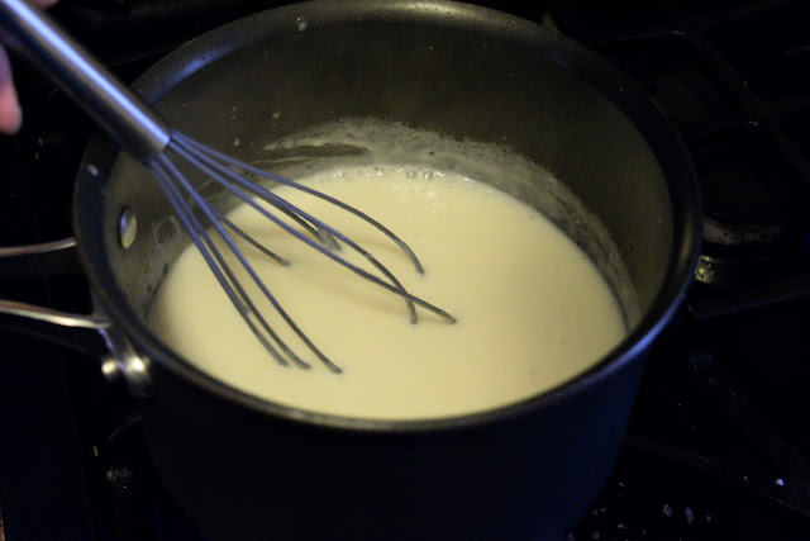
**Question:** how far away is the creamy liquid from the camera in this shot
**Answer:** 16.6 in

